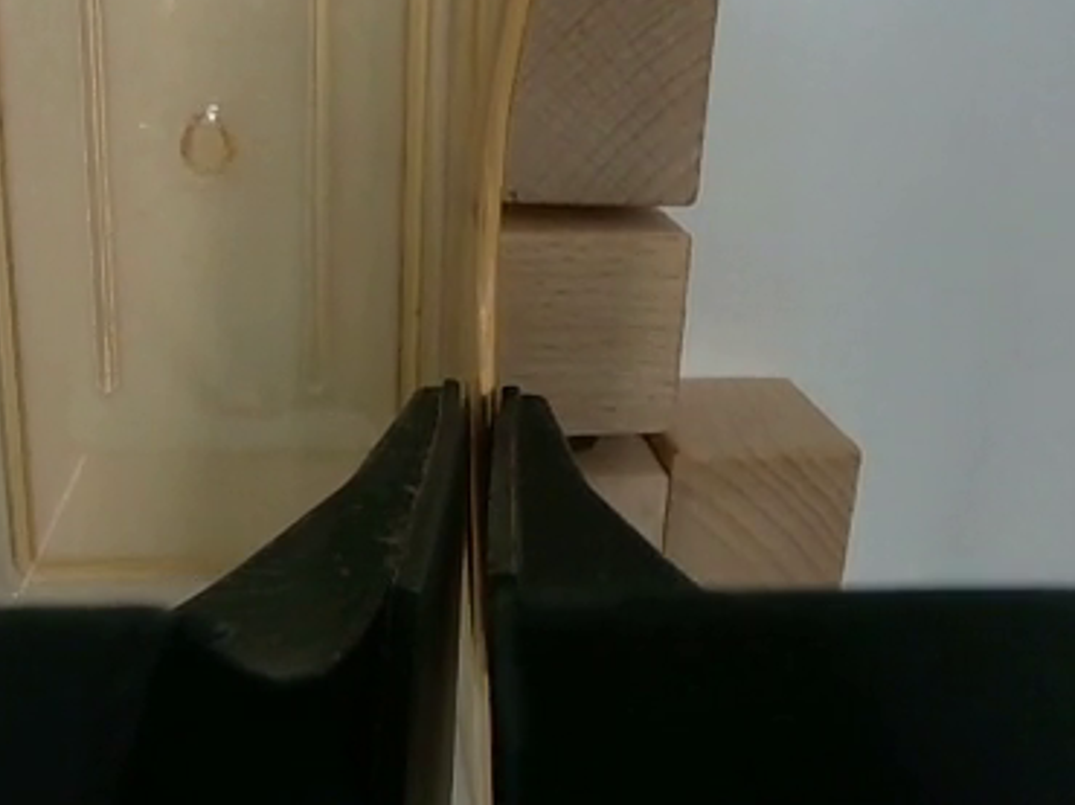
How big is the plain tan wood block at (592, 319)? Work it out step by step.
True span ≈ 3.1 cm
Edge pixels: (588, 435), (596, 214)
Apparent span = √((596 − 588)² + (435 − 214)²) = 221 px
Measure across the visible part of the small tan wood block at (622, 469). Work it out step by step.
True span ≈ 1.6 cm
Edge pixels: (600, 439), (664, 525)
Apparent span = √((664 − 600)² + (525 − 439)²) = 107 px
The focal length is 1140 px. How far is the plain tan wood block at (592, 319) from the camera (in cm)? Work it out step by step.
Depth = focal length × true span / apparent span = 1140 × 3.1 / 221 = 16.0 cm
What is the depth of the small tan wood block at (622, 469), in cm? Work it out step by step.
Depth = focal length × true span / apparent span = 1140 × 1.6 / 107 = 17.0 cm
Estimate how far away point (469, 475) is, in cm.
13.3
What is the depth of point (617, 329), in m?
0.16
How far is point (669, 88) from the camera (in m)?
0.15
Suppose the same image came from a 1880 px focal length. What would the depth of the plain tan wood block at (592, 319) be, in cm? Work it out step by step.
Depth = focal length × true span / apparent span = 1880 × 3.1 / 221 = 26.4 cm
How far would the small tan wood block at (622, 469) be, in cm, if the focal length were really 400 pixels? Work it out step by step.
Depth = focal length × true span / apparent span = 400 × 1.6 / 107 = 6.0 cm
